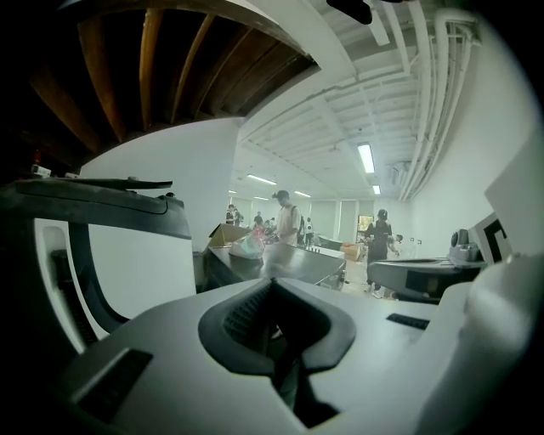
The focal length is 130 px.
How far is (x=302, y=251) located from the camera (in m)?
0.804

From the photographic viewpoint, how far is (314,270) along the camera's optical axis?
0.490 metres

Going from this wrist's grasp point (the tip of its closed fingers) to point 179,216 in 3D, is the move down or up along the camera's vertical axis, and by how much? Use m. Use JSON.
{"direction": "up", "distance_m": 0.049}

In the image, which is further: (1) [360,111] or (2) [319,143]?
(2) [319,143]

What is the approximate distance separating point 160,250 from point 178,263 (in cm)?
7.1

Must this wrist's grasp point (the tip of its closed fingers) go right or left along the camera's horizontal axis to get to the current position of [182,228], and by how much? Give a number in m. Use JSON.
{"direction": "left", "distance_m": 0.247}

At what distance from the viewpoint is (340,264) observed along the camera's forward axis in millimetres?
579

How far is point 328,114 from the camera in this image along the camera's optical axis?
1358mm

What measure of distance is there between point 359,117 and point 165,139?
8.357 ft

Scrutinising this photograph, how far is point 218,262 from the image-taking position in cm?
52.4

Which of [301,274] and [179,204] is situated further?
[301,274]

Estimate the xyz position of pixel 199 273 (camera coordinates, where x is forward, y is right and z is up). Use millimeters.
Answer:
(1040, -658, -549)

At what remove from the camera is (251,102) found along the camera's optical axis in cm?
139.8

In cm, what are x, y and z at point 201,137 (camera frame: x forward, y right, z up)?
(132.2, -84.9, 95.3)

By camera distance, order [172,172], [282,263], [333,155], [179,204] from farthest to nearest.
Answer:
[333,155]
[172,172]
[282,263]
[179,204]

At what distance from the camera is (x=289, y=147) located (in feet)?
8.587

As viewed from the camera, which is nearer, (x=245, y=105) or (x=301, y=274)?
(x=301, y=274)

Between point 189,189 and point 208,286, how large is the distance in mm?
1163

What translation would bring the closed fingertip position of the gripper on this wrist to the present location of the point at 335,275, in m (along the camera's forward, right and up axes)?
(0.380, 0.271, -0.210)

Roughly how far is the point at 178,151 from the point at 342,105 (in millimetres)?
2152

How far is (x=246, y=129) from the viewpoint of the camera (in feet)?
5.828

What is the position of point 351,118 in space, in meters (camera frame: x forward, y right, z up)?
(1.470, 1.214, 1.449)

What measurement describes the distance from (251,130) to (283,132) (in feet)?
2.144

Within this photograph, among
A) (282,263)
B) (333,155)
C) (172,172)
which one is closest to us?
(282,263)

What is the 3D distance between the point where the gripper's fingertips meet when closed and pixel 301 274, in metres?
0.388

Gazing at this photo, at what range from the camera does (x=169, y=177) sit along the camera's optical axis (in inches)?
45.68

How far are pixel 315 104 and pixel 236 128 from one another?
1143 millimetres
